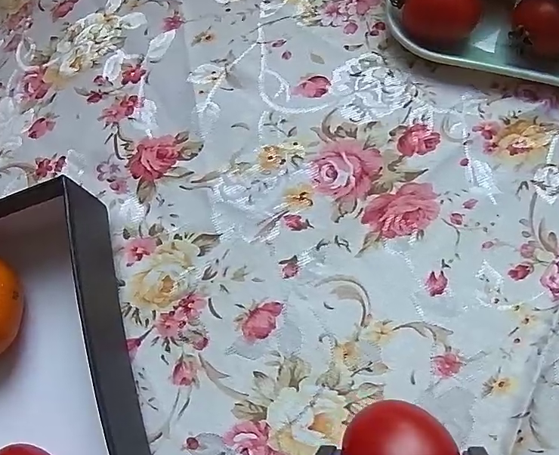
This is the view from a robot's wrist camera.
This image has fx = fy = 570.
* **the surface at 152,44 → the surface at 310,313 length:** 152 mm
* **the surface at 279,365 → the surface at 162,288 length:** 57 mm
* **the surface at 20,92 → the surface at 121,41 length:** 59 mm
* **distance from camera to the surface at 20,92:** 268 mm
